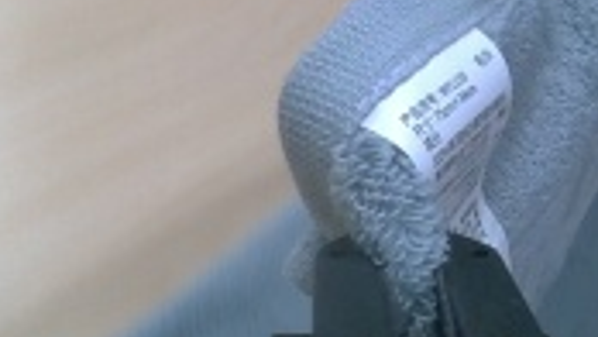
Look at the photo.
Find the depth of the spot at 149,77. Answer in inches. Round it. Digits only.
16

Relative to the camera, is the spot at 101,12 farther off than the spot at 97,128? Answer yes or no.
yes

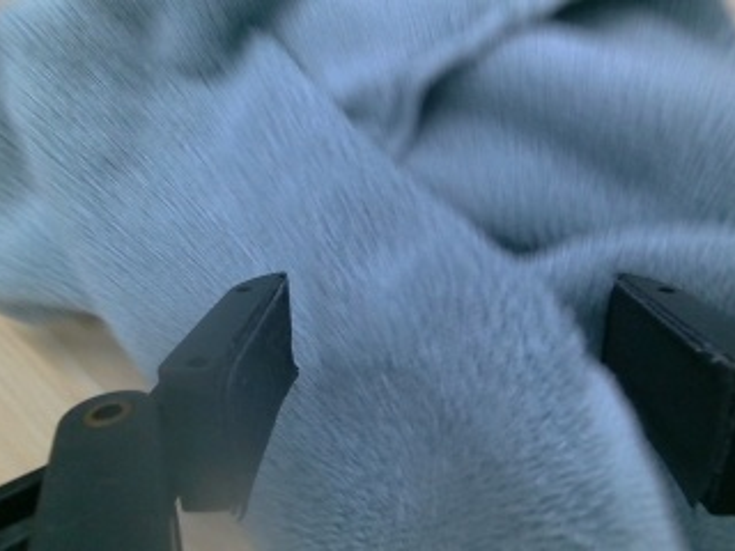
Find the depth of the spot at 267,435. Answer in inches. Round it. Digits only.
3

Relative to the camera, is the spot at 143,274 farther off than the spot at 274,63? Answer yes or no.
no

